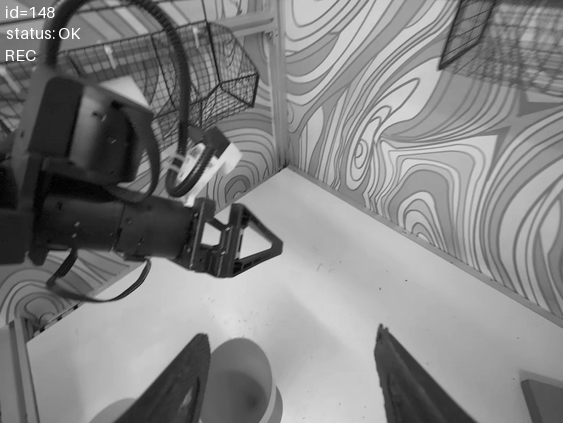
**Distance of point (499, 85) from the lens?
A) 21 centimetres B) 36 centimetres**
B

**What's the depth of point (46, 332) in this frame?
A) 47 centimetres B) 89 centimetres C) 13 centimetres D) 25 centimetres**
A

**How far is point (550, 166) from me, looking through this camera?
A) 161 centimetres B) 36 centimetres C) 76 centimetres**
B

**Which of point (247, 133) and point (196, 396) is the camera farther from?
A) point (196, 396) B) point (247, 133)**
B

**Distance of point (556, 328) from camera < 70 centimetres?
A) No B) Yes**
B

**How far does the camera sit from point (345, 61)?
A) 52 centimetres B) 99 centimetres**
A

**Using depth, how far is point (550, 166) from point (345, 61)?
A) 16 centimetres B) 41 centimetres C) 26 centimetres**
B

